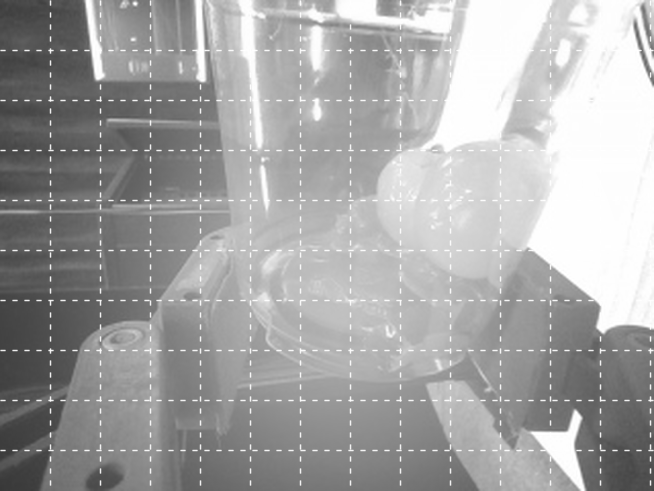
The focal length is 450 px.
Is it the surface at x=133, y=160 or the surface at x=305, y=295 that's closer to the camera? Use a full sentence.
In this photo, of the surface at x=133, y=160 and the surface at x=305, y=295, the one closer to the camera is the surface at x=305, y=295.
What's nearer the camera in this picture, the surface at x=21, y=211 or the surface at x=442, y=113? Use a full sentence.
Comparing how far the surface at x=21, y=211 and the surface at x=442, y=113 are from the camera, the nearer is the surface at x=442, y=113.
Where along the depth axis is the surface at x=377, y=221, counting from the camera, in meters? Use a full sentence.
The surface at x=377, y=221 lies at roughly 0.070 m from the camera.
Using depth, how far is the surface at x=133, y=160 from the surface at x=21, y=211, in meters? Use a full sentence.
Taking depth into account, the surface at x=133, y=160 and the surface at x=21, y=211 are 0.620 m apart.
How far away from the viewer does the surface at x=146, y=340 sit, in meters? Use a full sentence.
The camera sees the surface at x=146, y=340 at a depth of 0.070 m.
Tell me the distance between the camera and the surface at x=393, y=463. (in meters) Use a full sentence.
The distance from the camera to the surface at x=393, y=463 comes out to 1.321 m.
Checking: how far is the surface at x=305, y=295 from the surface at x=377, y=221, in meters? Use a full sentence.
From the surface at x=305, y=295 to the surface at x=377, y=221 it is 0.019 m.
